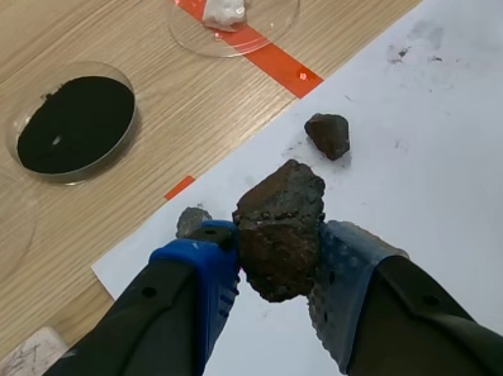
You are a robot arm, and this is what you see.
How wide do my fingers need to spread to hold the rough dark brown mineral at (280,214)?
Answer: 0.022 meters
Estimate the physical length of the rough dark brown mineral at (280,214) from the picture.
Answer: 0.040 meters
